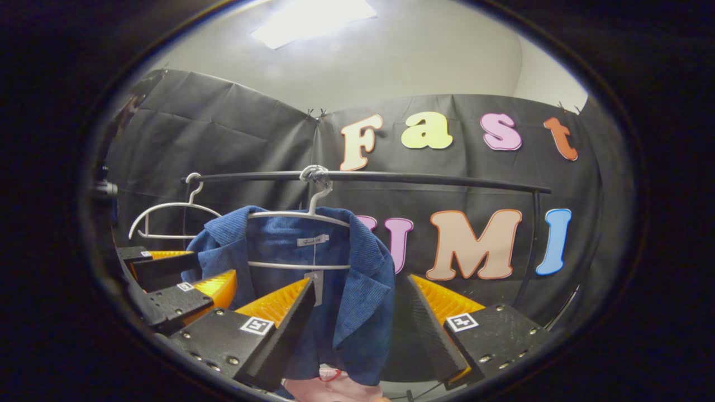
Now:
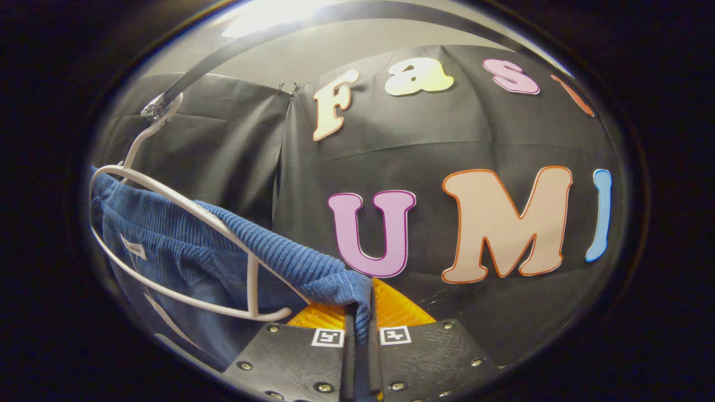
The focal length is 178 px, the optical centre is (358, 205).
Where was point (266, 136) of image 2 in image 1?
[298, 158]
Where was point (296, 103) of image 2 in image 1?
[322, 130]
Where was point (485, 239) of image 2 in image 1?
[453, 252]
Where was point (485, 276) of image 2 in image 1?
[454, 276]
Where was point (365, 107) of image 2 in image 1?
[384, 153]
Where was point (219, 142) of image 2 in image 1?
[260, 160]
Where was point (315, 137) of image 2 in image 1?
[342, 169]
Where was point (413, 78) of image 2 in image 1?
[423, 133]
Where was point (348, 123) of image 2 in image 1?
[370, 164]
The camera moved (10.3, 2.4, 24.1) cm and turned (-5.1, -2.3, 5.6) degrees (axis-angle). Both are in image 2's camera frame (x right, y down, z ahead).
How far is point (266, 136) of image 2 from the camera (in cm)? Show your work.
Same point in image 1: (298, 158)
Lens distortion: too large to triangulate
Depth ≈ 74.8 cm
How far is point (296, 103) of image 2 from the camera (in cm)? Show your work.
Same point in image 1: (322, 130)
Lens distortion: too large to triangulate
Depth ≈ 83.7 cm
